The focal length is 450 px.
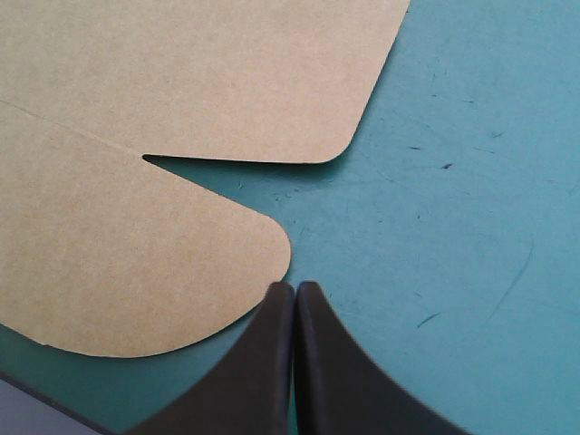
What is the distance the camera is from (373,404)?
2.64 inches

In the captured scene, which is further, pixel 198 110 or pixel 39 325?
pixel 198 110

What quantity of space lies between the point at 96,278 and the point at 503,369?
18.9 cm

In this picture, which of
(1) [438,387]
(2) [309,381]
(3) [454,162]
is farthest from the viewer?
(3) [454,162]

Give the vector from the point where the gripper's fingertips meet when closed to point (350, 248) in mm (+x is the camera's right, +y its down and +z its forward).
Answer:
(28, -7, 94)

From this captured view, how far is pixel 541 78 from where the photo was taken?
246 millimetres

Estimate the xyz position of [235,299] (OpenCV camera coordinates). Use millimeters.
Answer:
(-25, 48, 209)

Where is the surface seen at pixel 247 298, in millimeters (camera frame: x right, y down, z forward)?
(-19, 48, 209)

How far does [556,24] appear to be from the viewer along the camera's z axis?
257 millimetres

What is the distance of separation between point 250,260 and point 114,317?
0.067 meters

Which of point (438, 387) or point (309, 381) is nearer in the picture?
point (309, 381)

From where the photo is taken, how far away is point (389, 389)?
7.2 centimetres

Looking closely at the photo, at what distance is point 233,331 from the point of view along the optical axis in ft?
0.675

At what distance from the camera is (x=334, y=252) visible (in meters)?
0.216

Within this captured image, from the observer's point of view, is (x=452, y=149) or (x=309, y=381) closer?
(x=309, y=381)

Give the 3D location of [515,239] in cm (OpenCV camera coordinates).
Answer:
(10.9, 2.1, 21.7)

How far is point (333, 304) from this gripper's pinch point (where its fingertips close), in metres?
0.090

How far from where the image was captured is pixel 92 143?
237 mm

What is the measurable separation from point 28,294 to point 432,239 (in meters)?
0.193

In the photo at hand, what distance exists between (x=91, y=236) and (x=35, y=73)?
0.103 m

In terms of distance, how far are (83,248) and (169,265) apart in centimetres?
4.3

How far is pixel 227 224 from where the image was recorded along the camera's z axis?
0.221m

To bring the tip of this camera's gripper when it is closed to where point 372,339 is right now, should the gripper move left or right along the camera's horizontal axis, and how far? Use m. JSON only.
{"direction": "right", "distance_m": 0.036}

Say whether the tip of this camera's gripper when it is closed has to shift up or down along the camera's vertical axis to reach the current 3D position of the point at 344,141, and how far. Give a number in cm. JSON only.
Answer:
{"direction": "up", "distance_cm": 6.1}

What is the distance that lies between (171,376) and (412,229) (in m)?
0.131

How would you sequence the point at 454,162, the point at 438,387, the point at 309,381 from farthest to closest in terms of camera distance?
1. the point at 454,162
2. the point at 438,387
3. the point at 309,381

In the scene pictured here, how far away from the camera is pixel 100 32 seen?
0.260m
